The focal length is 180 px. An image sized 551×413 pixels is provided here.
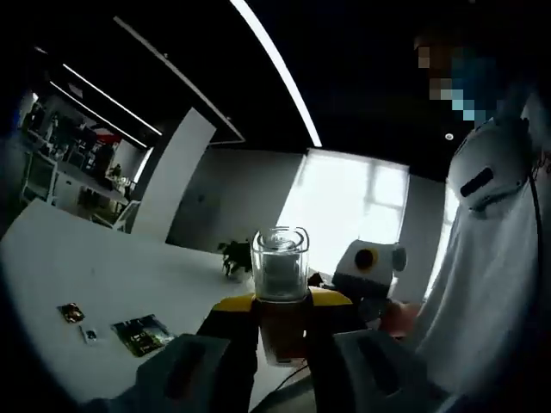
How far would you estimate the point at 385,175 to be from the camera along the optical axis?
2345 millimetres

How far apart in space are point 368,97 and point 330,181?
1.387m

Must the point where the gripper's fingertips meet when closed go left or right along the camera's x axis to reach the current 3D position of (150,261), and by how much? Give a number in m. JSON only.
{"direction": "left", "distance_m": 0.657}

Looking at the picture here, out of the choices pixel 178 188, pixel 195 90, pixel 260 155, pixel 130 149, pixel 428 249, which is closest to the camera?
pixel 428 249

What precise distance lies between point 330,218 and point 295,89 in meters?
1.766

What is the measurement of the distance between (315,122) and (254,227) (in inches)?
71.36

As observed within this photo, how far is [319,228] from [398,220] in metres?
1.148

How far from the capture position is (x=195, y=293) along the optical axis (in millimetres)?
667

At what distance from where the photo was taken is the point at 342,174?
8.653 ft

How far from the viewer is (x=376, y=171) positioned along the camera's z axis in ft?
7.926

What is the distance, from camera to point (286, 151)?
10.284 ft

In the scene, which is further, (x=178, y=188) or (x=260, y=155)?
(x=260, y=155)

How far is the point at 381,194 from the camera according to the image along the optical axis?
2302 millimetres

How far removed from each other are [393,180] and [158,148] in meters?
3.785

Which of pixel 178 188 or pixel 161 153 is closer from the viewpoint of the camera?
pixel 161 153

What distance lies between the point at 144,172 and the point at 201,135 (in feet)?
4.046

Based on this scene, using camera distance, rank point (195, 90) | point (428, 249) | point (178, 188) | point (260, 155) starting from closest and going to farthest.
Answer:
point (428, 249), point (195, 90), point (178, 188), point (260, 155)

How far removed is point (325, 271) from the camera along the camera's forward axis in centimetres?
232.8

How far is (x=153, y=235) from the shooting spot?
251.4 centimetres

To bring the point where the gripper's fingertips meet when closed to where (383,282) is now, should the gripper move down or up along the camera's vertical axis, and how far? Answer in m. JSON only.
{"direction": "down", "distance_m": 0.034}

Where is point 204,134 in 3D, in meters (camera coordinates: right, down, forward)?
(-1.349, -1.292, 2.924)

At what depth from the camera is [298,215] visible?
2.730m

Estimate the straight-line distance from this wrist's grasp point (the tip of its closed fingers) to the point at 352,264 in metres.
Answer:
0.115

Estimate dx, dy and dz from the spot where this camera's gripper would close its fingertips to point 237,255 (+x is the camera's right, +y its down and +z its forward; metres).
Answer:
(-0.259, 0.259, 0.968)

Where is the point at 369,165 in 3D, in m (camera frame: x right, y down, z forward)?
(1.389, -0.615, 2.485)

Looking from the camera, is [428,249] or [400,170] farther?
[400,170]

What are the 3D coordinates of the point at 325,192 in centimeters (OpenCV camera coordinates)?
(69.2, -20.4, 266.6)
